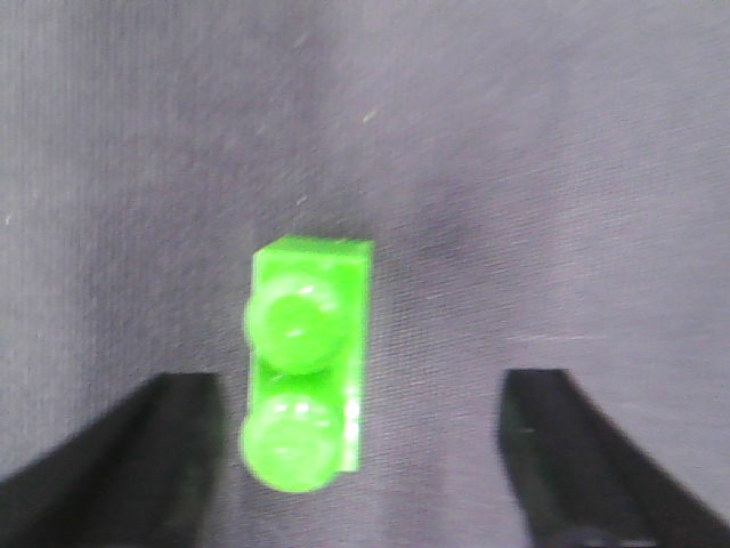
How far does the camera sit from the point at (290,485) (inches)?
6.0 inches.
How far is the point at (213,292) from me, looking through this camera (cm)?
It's roughly 19.9 centimetres from the lens.
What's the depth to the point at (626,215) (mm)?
Its depth is about 182 millimetres.
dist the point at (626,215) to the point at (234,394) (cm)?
Best guess: 14.6 centimetres.
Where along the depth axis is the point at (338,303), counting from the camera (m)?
The point at (338,303) sits about 0.152 metres away.
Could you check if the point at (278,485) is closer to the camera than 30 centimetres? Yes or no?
yes
